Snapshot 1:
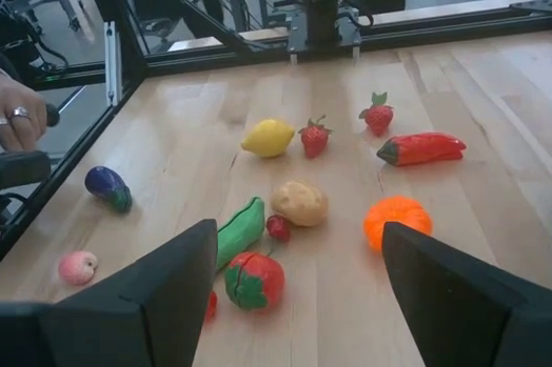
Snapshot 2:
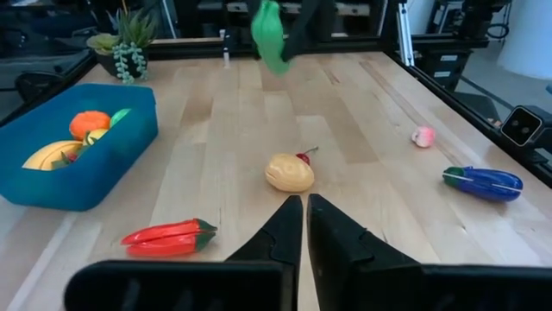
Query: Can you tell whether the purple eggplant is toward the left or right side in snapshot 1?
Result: left
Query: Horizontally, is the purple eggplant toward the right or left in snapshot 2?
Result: right
